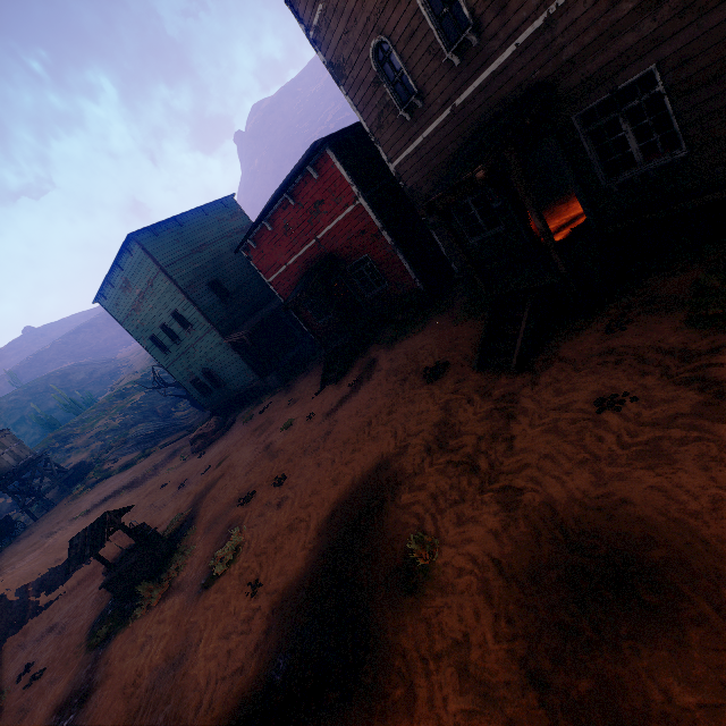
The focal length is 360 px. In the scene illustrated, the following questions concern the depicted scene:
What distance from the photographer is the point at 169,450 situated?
25.2 meters

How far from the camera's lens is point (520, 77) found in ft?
23.5

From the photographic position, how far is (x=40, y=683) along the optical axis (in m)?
10.1

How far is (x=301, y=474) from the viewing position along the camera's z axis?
399 inches

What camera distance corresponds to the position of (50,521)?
949 inches

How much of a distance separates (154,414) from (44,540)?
73.1 ft

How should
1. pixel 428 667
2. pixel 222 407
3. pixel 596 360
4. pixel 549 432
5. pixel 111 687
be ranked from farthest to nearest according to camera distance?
pixel 222 407 → pixel 111 687 → pixel 596 360 → pixel 549 432 → pixel 428 667

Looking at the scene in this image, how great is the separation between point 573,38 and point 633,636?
8.59 meters

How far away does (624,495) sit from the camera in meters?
4.23

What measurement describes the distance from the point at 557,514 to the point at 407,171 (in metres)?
10.1

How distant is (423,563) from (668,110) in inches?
319

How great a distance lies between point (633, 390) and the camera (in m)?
5.34

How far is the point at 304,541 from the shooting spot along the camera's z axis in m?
7.50

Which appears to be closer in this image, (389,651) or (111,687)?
(389,651)

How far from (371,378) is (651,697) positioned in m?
10.0

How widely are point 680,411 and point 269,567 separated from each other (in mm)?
7588

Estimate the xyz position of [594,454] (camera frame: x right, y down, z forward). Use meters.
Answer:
(3.13, 1.23, 4.90)

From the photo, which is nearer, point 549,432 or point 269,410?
point 549,432

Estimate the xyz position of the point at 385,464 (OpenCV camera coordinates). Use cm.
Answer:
(48, 221, 790)

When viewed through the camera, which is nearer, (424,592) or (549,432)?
(424,592)

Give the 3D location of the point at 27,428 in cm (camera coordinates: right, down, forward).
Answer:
(-5595, 1089, 6059)

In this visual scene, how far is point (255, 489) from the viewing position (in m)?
11.2

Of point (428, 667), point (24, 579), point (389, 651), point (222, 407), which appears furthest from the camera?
point (222, 407)
